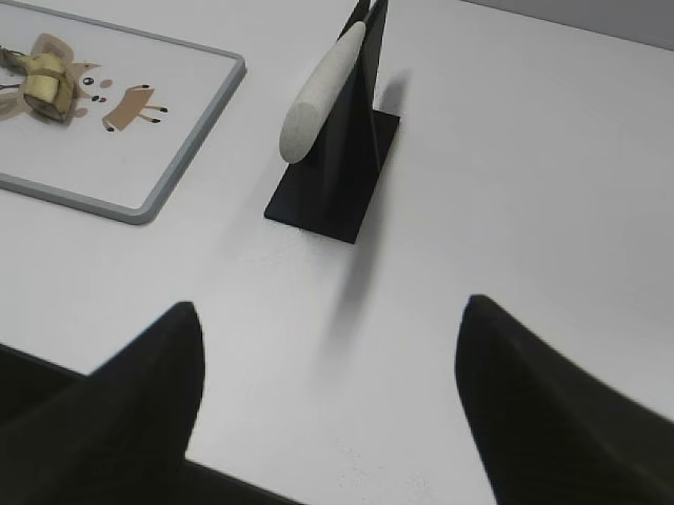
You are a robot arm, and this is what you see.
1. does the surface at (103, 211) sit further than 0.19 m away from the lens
yes
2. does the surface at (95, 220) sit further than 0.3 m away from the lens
yes
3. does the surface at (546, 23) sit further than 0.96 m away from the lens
no
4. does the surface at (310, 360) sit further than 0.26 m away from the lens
yes
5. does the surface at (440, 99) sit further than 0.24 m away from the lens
yes
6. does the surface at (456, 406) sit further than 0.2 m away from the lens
yes
